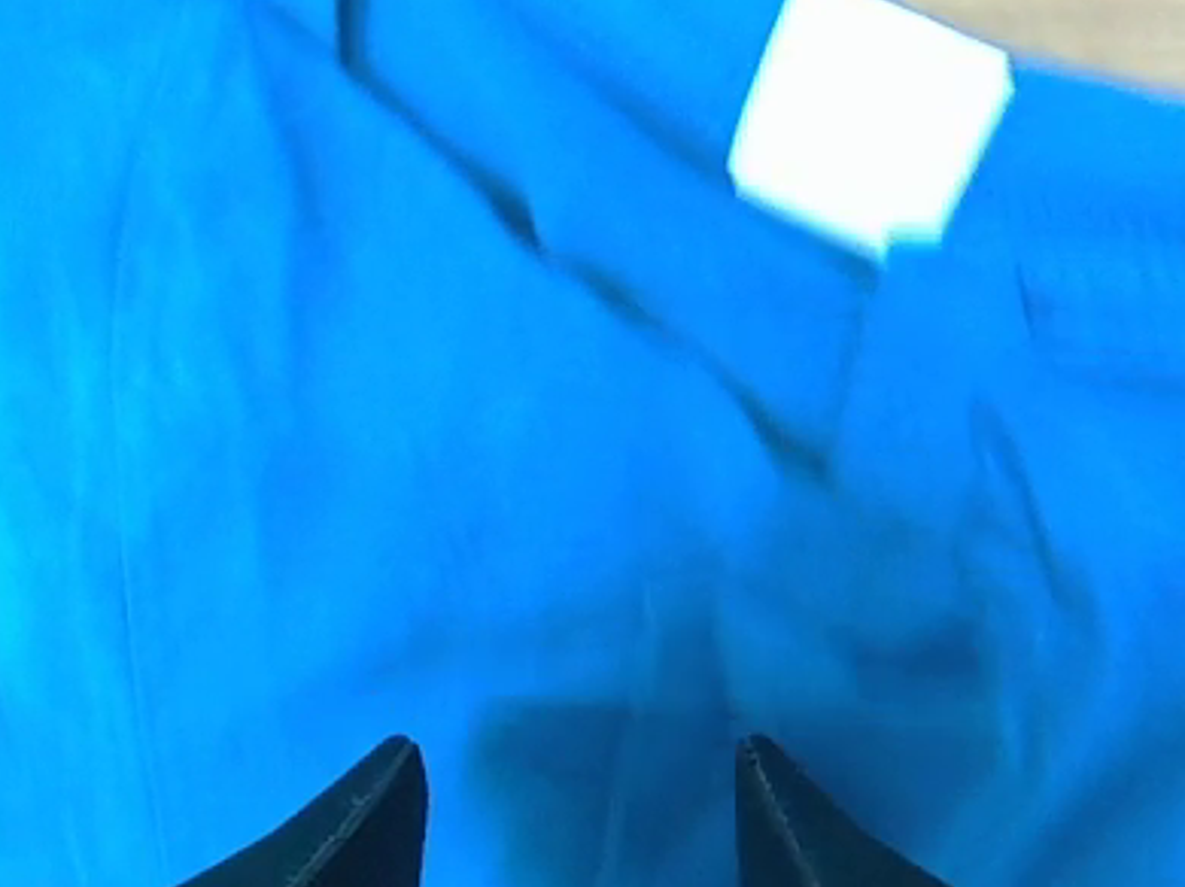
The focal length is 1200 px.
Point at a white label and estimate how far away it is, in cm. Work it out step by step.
Position in the image: (867, 113)
Edges: (757, 74), (974, 170)
Apparent size = √((974 - 757)² + (170 - 74)²) = 237 px
True size ≈ 2.7 cm
Distance from the camera = focal length · true size / apparent size = 1200 · 2.7 / 237 = 13.7 cm
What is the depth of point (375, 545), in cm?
16.3
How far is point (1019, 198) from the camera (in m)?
0.131
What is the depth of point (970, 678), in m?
0.141
